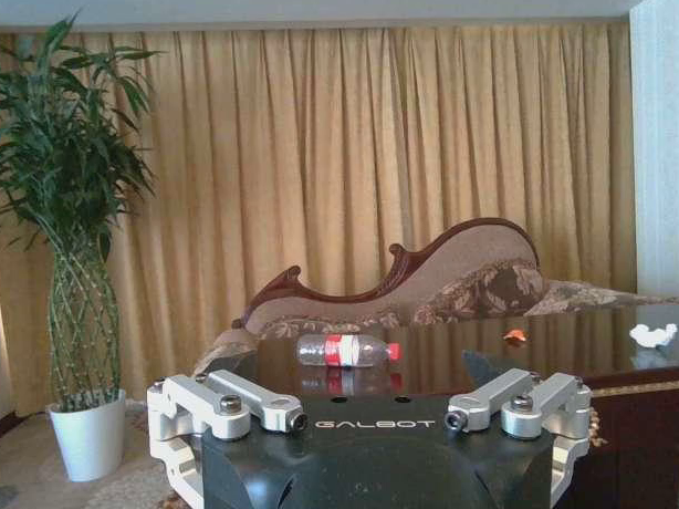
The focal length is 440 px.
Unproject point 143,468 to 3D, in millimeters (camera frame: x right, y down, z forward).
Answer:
(-948, 1035, 2080)

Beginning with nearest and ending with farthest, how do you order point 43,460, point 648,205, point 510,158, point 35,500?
point 35,500, point 43,460, point 648,205, point 510,158

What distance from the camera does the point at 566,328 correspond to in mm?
1046

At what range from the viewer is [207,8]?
2.31 meters

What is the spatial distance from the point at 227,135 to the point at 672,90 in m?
2.54

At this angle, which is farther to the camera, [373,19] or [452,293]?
[373,19]

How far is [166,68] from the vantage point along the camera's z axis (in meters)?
2.68

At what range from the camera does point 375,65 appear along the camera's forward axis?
2825 mm

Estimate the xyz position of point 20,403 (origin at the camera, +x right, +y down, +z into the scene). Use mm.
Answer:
(-1984, 927, 2678)

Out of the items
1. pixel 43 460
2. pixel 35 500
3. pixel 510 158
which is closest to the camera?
pixel 35 500

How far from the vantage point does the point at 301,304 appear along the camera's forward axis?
226.3cm

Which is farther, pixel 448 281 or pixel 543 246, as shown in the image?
pixel 543 246

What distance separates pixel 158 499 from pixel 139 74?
2336 millimetres

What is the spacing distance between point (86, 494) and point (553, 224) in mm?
3150

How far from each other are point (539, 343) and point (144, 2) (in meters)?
2.41

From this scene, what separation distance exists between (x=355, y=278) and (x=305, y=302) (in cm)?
68.3

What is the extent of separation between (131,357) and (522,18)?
335.8 cm

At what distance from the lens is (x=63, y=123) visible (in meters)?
1.89

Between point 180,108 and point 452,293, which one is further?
point 180,108

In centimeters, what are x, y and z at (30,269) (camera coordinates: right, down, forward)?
(-192.3, 9.4, 268.6)

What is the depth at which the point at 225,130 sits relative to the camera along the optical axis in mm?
2746

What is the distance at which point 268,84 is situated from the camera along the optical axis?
109.04 inches

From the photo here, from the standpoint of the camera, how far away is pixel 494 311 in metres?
2.10
